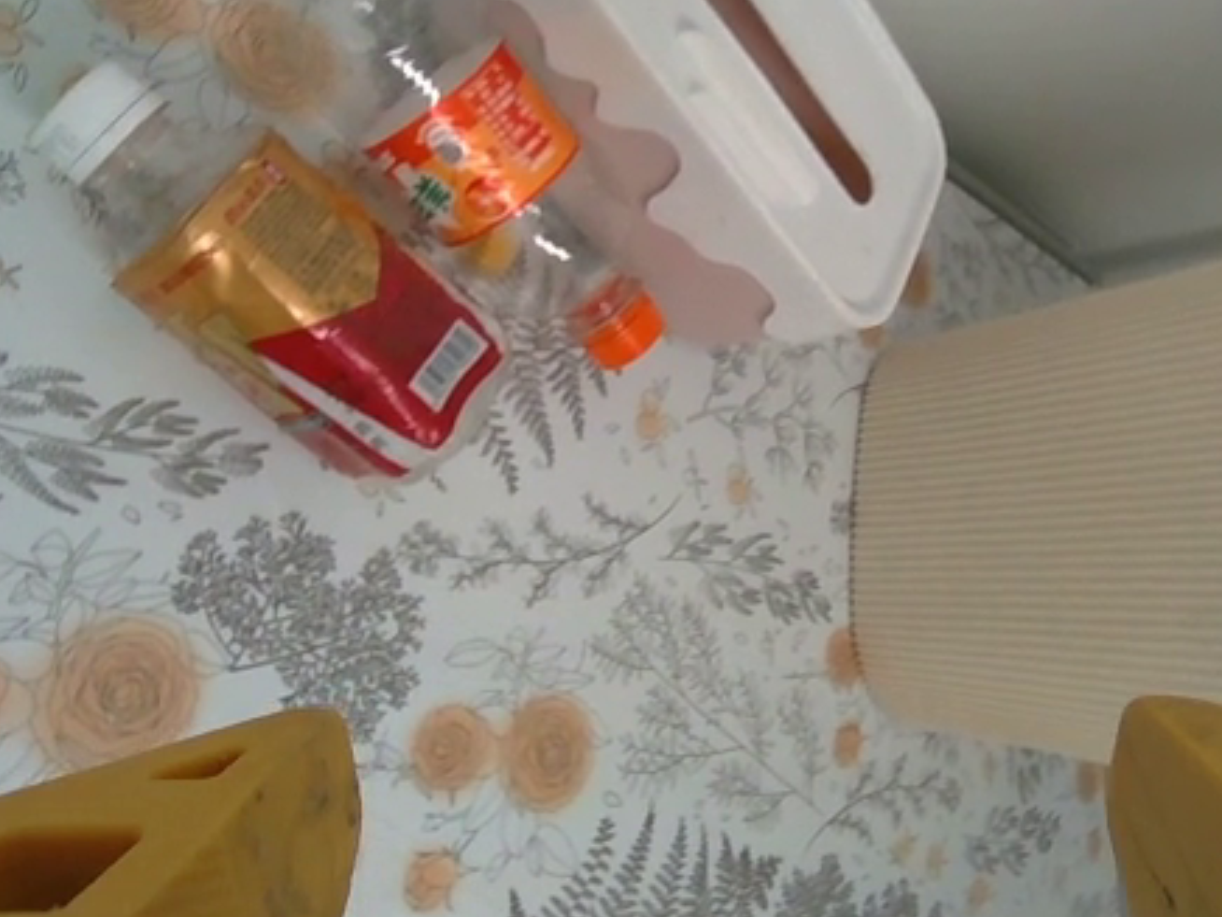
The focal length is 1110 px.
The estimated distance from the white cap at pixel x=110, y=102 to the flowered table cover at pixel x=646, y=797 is 0.300m.
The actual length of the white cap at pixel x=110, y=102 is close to 0.029m.
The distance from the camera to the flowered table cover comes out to 0.417m.
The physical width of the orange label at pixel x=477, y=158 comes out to 0.052m.
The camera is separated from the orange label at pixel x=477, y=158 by 0.335m.
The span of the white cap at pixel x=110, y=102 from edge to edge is 0.017m.
